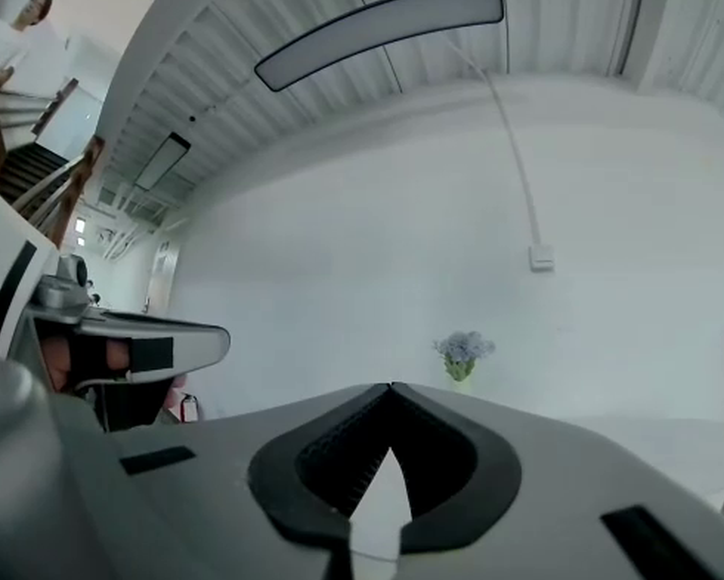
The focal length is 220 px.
Question: Checking: how far is the spot at column 514, row 105 from my camera right now? (Unit: millimetres) Just the number.
Answer: 825

Question: How much is the distance from the spot at column 442, row 187 to the spot at column 210, row 277? (Unit: millimetres) Just the number.
Answer: 1801

Question: depth from camera for the spot at column 216, row 215
(Unit: millimetres) Just the number.
Answer: 1887

Question: Give me the direct distance from the spot at column 231, row 352 to the spot at column 322, row 309. (Unit: millimetres) Just the number.
Answer: 777

